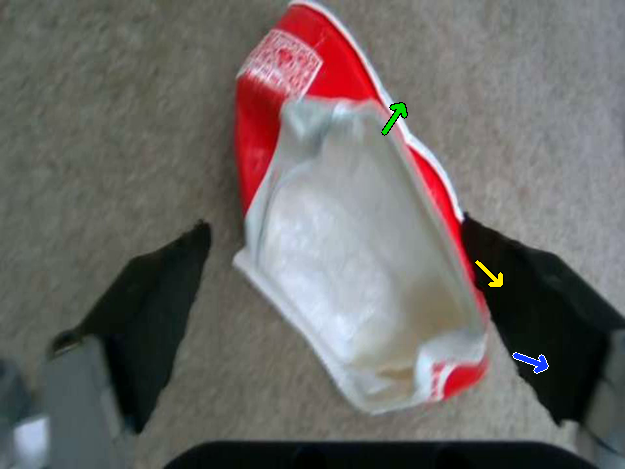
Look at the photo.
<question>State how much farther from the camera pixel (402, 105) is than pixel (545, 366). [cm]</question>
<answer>Depth difference is 11.7 cm.</answer>
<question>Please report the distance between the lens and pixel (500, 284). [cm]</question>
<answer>Roughly 10.3 cm from the viewpoint.</answer>
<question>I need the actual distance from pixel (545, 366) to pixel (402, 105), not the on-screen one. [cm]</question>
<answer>My estimate is 14.7 cm.</answer>
